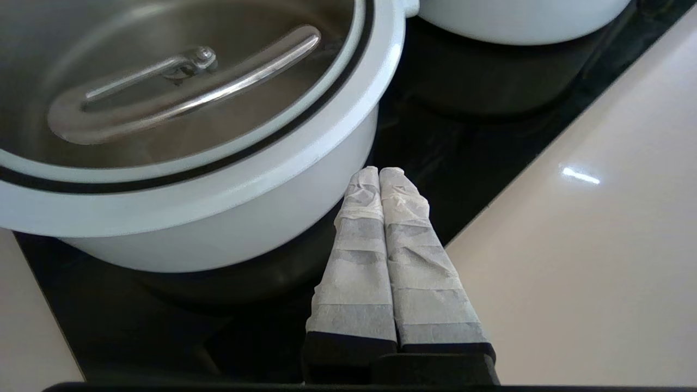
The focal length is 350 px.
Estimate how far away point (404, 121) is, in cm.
35.7
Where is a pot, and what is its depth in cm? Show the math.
Position in the image: (521, 22)
Edge pixels: (430, 22), (608, 22)
Size in the image = 608 - 430 = 178 px
Physical size ~ 20.6 cm
Depth = focal length * physical size / size in the image = 350 * 20.6 / 178 = 40.5 cm
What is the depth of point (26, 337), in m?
0.260
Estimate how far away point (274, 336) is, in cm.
26.2
